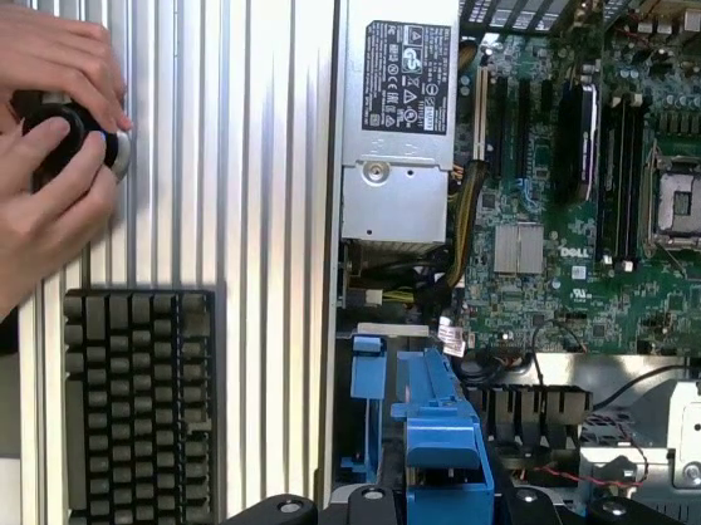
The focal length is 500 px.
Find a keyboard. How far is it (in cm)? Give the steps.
Location: (141, 346)
Endpoints: (67, 445), (215, 442)
Size in the image = √((215 − 67)² + (445 − 442)²) = 148 px
Physical size ≈ 12.3 cm
Distance = focal length × physical size / size in the image = 500 × 12.3 / 148 = 41.6 cm
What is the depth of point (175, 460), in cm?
43.0
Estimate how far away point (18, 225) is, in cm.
36.1
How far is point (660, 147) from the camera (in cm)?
45.5
